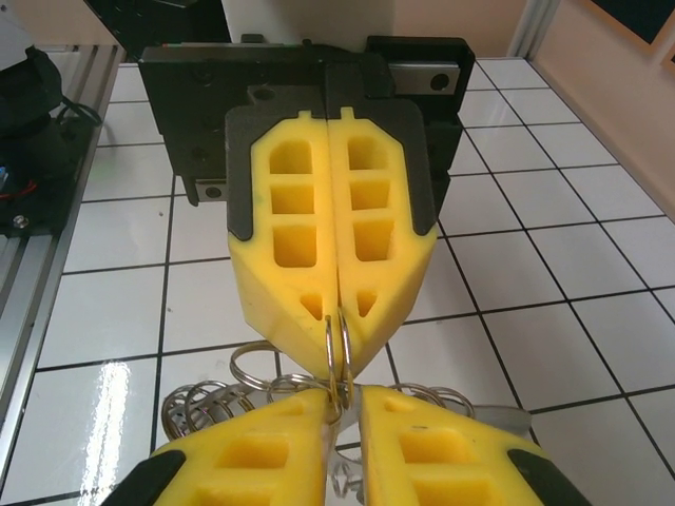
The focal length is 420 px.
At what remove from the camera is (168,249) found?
0.430m

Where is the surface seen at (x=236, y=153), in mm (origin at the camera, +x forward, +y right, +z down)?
(104, -25, -26)

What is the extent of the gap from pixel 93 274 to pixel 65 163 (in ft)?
0.509

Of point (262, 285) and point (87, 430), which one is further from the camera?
point (87, 430)

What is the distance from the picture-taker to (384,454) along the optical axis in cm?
6.2

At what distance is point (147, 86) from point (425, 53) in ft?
0.287

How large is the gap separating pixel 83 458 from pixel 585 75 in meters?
0.837

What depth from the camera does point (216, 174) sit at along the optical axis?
5.90 inches

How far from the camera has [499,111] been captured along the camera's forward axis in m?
0.641

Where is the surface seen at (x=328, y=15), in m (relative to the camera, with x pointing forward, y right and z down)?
(0.132, -0.003, -0.077)

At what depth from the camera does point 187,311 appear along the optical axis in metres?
0.387

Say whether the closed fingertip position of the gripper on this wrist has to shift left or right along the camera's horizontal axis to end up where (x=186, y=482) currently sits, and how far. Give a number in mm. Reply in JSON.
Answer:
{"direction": "left", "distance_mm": 23}

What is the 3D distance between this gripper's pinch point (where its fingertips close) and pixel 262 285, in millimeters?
34

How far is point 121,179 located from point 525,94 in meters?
0.623

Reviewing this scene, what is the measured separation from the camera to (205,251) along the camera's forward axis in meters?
0.432

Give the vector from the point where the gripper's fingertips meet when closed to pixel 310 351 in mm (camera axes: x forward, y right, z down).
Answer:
(3, -8, -13)

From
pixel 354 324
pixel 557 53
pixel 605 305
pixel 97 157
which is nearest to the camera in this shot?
pixel 354 324

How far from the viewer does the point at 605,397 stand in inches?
14.37

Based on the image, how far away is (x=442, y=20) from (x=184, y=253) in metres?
0.622

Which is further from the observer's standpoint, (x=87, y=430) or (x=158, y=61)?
(x=87, y=430)

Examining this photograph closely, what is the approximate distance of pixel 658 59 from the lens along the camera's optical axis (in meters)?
0.560

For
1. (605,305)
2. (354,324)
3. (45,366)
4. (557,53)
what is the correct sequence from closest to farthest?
(354,324), (45,366), (605,305), (557,53)

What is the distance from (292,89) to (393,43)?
4.0 cm

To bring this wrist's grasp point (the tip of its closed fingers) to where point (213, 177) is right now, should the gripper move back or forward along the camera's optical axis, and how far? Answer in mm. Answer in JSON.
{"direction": "forward", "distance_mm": 59}

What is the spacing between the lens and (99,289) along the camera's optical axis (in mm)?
395

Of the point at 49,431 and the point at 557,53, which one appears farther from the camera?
the point at 557,53

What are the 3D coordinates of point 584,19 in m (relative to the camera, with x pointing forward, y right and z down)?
(0.672, 0.404, -0.388)
